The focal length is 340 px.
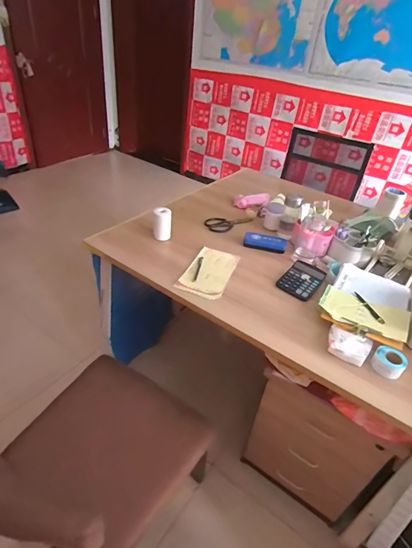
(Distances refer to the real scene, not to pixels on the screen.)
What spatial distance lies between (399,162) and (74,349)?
2.354m

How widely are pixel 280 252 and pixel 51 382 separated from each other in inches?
45.04

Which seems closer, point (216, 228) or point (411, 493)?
point (411, 493)

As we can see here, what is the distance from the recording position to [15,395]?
144.4 centimetres

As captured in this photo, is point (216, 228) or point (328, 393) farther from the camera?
point (216, 228)

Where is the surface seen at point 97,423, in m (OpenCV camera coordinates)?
(-0.315, 0.437, 0.981)

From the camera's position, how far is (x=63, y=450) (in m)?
0.900

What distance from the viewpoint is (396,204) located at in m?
1.413

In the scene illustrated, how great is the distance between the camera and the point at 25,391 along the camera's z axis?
4.735ft

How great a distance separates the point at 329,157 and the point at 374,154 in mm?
316

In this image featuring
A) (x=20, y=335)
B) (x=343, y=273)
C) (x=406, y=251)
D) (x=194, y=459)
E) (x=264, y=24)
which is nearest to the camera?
(x=194, y=459)

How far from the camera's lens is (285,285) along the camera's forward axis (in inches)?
41.72

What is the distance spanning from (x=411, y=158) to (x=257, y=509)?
7.405ft

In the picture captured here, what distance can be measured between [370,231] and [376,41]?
164.9 cm

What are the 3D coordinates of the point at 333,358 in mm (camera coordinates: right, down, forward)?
(327, 218, 860)

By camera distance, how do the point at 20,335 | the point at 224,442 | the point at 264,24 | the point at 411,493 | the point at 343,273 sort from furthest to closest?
the point at 264,24
the point at 20,335
the point at 224,442
the point at 343,273
the point at 411,493

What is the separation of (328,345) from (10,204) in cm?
240.9

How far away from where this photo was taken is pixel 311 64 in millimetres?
2352

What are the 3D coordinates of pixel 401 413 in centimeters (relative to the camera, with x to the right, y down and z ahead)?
(43.8, 31.4, 75.4)

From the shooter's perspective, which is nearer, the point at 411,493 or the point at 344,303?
the point at 411,493

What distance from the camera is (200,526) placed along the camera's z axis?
1147 mm

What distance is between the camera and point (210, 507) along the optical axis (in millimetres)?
1188

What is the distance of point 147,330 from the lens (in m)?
1.879
